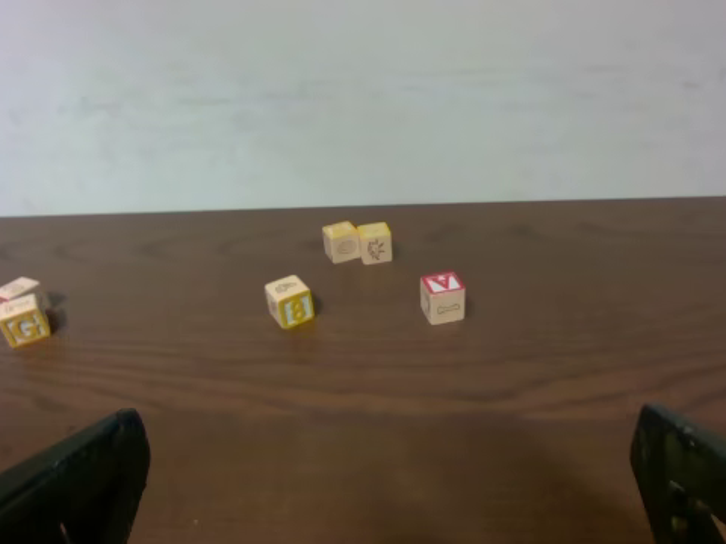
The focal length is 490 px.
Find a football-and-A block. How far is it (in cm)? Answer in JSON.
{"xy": [23, 322], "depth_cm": 41.0}
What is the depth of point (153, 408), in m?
0.342
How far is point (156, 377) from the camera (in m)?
0.369
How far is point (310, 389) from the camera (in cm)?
34.7
